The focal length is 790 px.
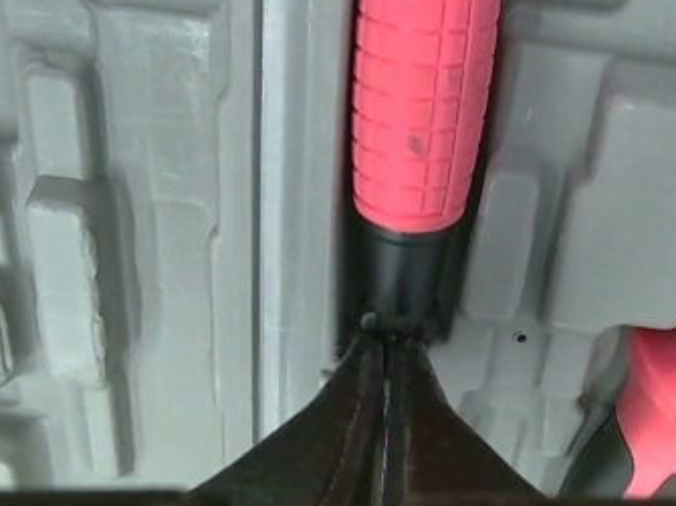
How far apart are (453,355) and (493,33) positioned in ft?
0.21

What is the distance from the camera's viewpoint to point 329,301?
140 millimetres

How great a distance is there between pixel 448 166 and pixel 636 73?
0.109 ft

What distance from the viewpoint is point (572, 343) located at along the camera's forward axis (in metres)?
0.15

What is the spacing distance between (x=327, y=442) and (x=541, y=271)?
0.197 feet

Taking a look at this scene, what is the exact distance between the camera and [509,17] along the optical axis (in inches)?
4.90

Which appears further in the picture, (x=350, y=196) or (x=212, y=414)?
(x=212, y=414)

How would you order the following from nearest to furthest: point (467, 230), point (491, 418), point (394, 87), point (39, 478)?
point (394, 87) < point (467, 230) < point (491, 418) < point (39, 478)

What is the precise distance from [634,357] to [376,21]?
0.08 meters

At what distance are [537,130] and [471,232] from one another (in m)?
0.02

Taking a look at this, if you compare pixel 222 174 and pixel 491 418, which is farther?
pixel 491 418

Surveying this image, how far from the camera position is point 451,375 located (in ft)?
0.51

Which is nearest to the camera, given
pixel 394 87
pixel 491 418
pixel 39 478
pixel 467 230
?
pixel 394 87

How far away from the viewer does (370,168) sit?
0.13m

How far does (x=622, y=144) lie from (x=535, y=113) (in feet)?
0.05

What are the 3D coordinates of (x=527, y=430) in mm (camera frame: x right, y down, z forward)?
(40, 37, 161)

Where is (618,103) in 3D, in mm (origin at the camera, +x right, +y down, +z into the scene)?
(44, -24, 120)

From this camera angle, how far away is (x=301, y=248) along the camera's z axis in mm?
138

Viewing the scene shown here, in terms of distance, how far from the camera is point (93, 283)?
0.16 metres

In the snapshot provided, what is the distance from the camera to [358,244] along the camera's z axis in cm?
14.1

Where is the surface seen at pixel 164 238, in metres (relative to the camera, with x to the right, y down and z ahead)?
(-0.034, -0.003, 0.159)

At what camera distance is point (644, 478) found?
0.479 feet
